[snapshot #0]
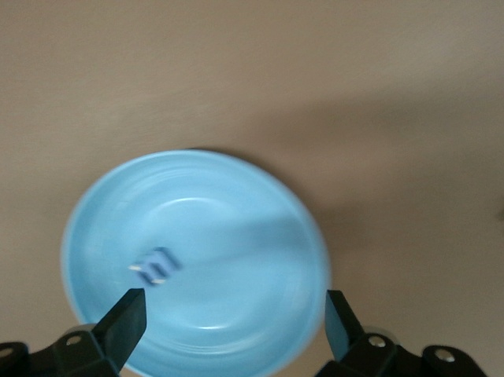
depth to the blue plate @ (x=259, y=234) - 23.9 cm
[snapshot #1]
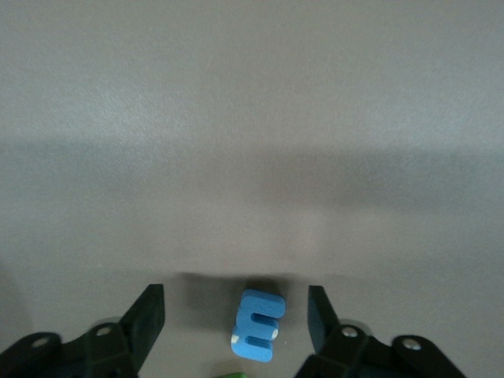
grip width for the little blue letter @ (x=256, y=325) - 2.3 cm
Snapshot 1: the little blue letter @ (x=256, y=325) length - 3.8 cm
